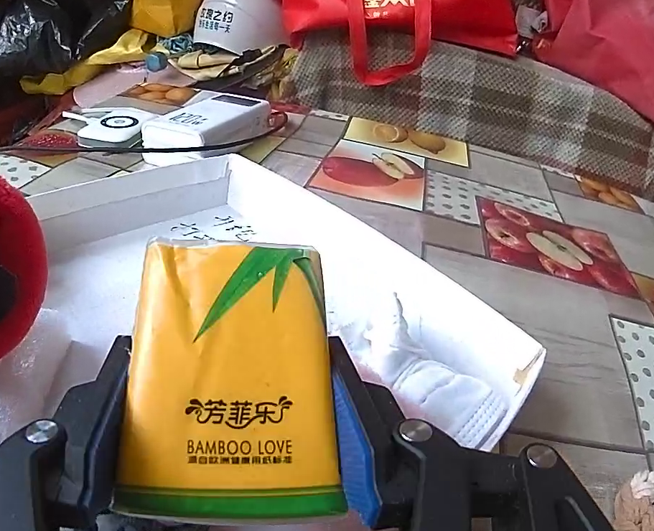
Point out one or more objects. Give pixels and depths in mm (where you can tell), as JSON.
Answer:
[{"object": "white folded cloth", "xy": [433, 378], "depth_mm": 162}, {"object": "tray", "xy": [448, 292], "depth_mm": 199}, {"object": "yellow tissue pack", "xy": [232, 378], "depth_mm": 93}, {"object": "small rope toy", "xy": [650, 511]}]

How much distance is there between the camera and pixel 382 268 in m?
0.222

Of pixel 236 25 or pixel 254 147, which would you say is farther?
pixel 236 25

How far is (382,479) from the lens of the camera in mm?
73

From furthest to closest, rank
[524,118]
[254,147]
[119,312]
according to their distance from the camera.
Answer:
1. [524,118]
2. [254,147]
3. [119,312]

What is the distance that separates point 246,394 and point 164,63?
0.741m

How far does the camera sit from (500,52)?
57.5 centimetres

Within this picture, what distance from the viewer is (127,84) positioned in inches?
27.48

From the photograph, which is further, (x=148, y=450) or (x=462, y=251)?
(x=462, y=251)

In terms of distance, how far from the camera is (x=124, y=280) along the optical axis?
0.216m

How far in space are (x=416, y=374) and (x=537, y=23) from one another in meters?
0.730

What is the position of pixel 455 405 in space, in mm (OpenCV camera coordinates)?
(49, 50, 152)

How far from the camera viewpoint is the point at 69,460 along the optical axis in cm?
6.3

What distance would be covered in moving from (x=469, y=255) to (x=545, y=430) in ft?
0.480

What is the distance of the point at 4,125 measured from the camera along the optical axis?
2.603ft

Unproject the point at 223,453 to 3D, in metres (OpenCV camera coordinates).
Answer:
(-0.019, 0.039, 0.083)

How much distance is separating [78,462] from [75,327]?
0.140 meters

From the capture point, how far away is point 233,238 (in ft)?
0.873
